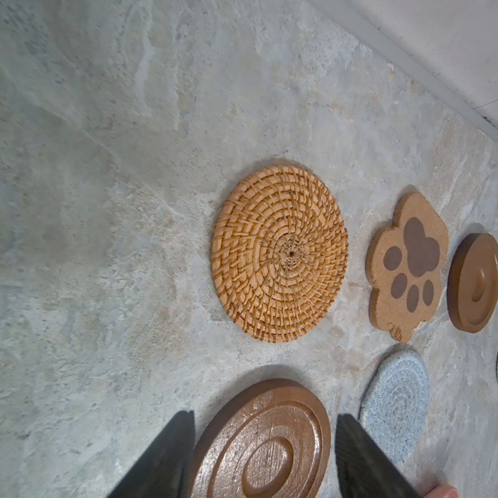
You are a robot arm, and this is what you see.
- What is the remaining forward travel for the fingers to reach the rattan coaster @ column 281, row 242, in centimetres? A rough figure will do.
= 11
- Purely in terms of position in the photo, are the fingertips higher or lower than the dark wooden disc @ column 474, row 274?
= Lower.
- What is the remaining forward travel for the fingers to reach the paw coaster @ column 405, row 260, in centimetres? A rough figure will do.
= 16
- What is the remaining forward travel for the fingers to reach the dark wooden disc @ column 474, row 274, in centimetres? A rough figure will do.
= 22
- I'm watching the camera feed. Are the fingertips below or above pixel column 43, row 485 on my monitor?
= Above.
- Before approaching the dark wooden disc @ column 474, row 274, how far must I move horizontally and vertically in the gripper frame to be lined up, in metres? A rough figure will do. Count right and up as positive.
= [0.25, -0.07]
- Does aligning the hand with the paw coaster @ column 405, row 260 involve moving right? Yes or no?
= Yes.
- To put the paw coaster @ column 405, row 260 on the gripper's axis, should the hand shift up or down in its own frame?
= down
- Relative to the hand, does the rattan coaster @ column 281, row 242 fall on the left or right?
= right
